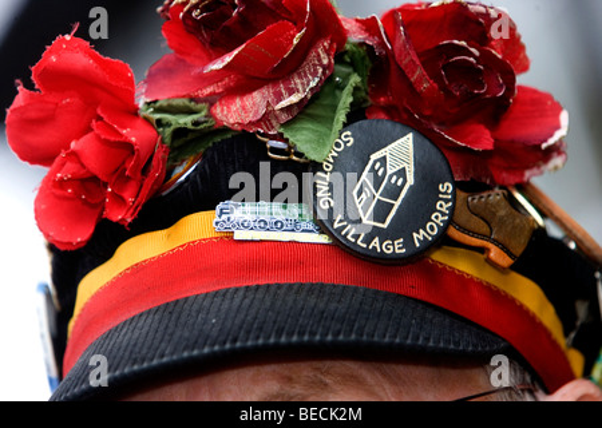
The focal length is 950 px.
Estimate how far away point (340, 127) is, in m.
0.390
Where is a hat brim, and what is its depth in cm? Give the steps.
Position in the image: (272, 332)
Edge pixels: (75, 364), (496, 336)
Size in pixels = √((496 − 75)² + (364 − 336)²) = 422 px
Real size ≈ 16.4 cm
Distance = focal length × real size / size in pixels = 950 × 16.4 / 422 = 36.9 cm
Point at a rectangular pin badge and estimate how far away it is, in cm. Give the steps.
Position in the image: (269, 222)
Edge pixels: (216, 216), (329, 238)
Size in pixels = √((329 − 216)² + (238 − 216)²) = 115 px
Real size ≈ 4.7 cm
Distance = focal length × real size / size in pixels = 950 × 4.7 / 115 = 38.8 cm
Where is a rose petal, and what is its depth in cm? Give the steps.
Position in the image: (277, 95)
Edge pixels: (217, 125), (333, 62)
Size in pixels = √((333 − 217)² + (125 − 62)²) = 132 px
Real size ≈ 5.4 cm
Distance = focal length × real size / size in pixels = 950 × 5.4 / 132 = 38.9 cm
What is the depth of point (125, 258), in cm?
40.8
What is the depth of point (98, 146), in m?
0.390
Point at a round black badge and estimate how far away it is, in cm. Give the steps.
Position in the image: (383, 191)
Edge pixels: (332, 150), (440, 237)
Size in pixels = √((440 − 332)² + (237 − 150)²) = 139 px
Real size ≈ 5.6 cm
Distance = focal length × real size / size in pixels = 950 × 5.6 / 139 = 38.3 cm
